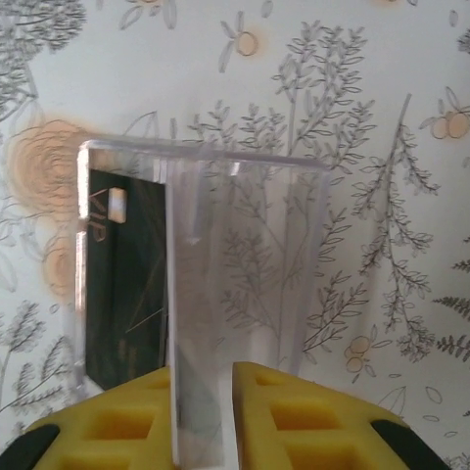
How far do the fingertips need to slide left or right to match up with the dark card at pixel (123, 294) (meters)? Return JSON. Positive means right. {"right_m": -0.034}
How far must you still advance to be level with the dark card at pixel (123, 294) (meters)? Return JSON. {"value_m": 0.055}
